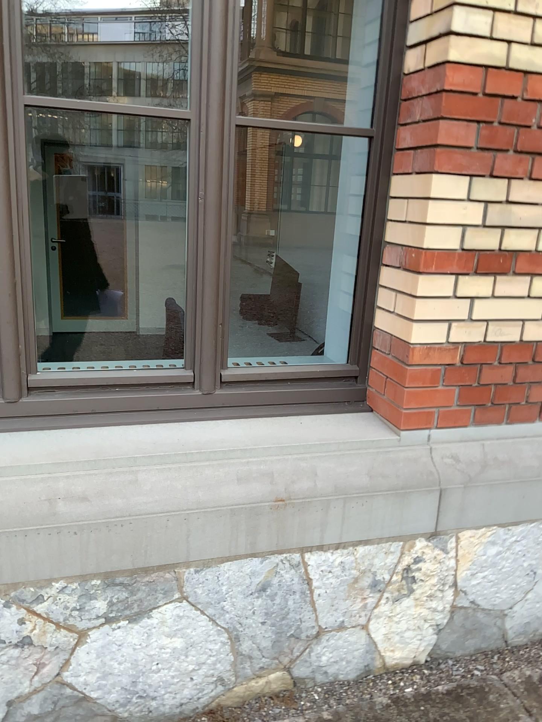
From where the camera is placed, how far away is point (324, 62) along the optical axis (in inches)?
146

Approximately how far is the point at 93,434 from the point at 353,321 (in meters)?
0.93

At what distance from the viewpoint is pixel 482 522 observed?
1938 millimetres

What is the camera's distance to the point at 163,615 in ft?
5.56

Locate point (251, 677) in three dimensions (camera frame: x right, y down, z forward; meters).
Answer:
(-0.06, 1.01, 1.87)

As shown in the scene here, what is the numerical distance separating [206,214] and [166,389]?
0.55m

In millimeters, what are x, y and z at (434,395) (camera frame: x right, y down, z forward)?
(519, 132, 1878)

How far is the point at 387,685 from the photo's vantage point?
196 cm

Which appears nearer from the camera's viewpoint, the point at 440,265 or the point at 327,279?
the point at 440,265

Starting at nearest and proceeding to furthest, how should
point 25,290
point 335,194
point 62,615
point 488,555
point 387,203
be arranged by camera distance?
1. point 62,615
2. point 25,290
3. point 387,203
4. point 488,555
5. point 335,194

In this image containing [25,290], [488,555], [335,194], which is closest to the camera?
[25,290]

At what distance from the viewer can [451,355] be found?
185 centimetres

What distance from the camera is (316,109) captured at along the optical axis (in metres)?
3.90

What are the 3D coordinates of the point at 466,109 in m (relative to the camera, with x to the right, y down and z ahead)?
(0.55, -0.68, 1.66)

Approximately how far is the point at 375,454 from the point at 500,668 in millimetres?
913

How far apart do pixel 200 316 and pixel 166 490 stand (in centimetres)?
53

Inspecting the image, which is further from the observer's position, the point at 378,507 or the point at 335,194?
the point at 335,194

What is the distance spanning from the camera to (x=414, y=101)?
1.73m

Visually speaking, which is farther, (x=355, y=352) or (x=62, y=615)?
(x=355, y=352)

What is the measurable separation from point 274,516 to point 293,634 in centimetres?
44

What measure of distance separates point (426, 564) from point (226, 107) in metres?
1.54

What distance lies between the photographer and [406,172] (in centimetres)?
178

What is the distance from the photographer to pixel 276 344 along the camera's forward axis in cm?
377
